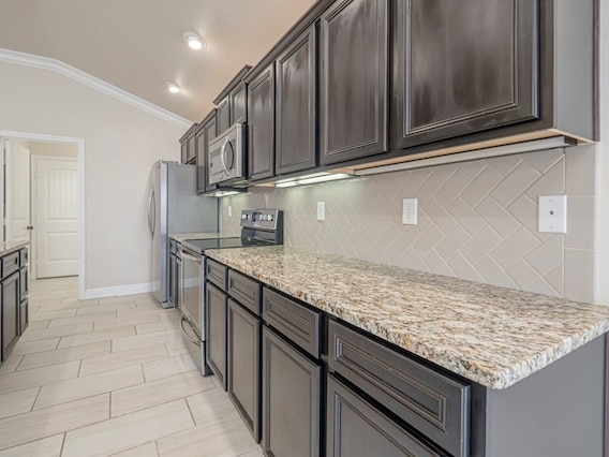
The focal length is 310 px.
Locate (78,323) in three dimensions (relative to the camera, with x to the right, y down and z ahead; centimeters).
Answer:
(-236, 99, 317)

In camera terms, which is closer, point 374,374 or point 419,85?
point 374,374

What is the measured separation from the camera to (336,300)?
949mm

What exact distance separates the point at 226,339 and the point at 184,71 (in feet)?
8.91

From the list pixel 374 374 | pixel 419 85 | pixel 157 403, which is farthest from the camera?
pixel 157 403

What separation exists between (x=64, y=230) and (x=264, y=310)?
18.9 ft

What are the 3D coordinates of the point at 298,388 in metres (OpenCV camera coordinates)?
(-0.02, 0.58, 1.13)

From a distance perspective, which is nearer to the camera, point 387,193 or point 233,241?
point 387,193

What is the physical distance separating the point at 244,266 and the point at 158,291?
2891 millimetres

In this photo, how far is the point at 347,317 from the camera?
33.8 inches

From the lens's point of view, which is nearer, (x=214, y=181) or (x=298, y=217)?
(x=298, y=217)

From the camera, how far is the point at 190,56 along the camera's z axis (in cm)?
284

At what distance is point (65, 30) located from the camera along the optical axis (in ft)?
9.75

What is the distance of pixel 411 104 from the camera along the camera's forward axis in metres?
1.06

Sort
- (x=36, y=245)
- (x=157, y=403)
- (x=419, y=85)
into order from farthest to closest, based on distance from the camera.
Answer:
(x=36, y=245) → (x=157, y=403) → (x=419, y=85)

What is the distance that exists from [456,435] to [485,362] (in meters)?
0.16

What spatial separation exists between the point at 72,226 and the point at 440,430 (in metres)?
6.57

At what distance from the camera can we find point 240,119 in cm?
233

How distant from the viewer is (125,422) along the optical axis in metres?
1.71

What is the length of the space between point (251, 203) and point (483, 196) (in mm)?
2277

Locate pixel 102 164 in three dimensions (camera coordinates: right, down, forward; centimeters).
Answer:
(-272, -86, 409)

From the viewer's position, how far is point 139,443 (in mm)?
1547

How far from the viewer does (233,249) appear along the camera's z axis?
2135mm
